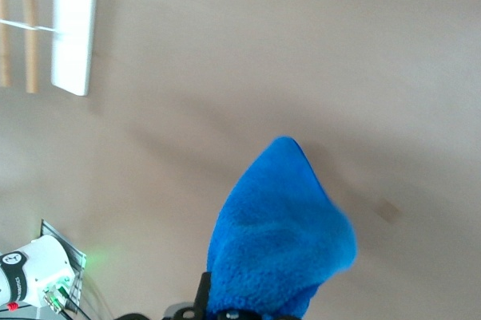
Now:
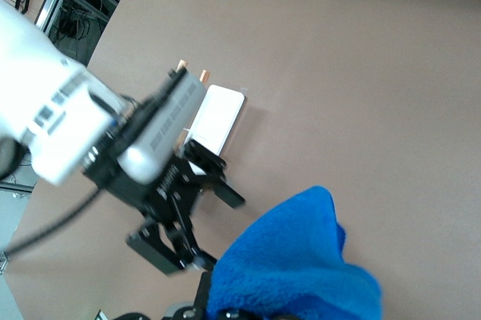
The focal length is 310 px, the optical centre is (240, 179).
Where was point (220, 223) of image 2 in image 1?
[108, 122]
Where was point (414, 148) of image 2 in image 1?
[246, 8]
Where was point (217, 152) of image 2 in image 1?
[86, 50]
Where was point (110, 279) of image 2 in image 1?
[40, 193]
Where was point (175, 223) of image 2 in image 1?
moved
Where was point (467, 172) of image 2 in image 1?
[289, 26]
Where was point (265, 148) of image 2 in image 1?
[125, 36]
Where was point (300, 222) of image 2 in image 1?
moved
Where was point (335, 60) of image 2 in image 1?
out of view
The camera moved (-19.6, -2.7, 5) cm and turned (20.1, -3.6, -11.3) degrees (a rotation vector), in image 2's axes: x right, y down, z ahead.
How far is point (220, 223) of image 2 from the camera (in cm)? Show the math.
Match in image 1: (108, 122)
Lens distortion: small
Corrected for the turn = (108, 122) rotated by (-20.1, 3.6, 11.3) degrees = (135, 209)
Shift in x = 135 − 220 = -85 px
Pixels from centre = 135 − 240 = -105 px
Depth = (focal length × move right − pixels from centre × move ahead) ÷ shift = (310 × (-19.6) − (-105) × 5) ÷ (-85) = (-6076 − (-525)) ÷ (-85) = -5551 ÷ (-85) = 65.3 cm
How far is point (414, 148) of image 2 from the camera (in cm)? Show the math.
Match in image 1: (246, 8)
Lens distortion: small
Corrected for the turn = (246, 8) rotated by (-20.1, 3.6, 11.3) degrees = (284, 136)
Shift in x = 284 − 414 = -130 px
Pixels from centre = 284 − 240 = 44 px
Depth = (focal length × move right − pixels from centre × move ahead) ÷ shift = (310 × (-19.6) − 44 × 5) ÷ (-130) = (-6076 − 220) ÷ (-130) = -6296 ÷ (-130) = 48.4 cm
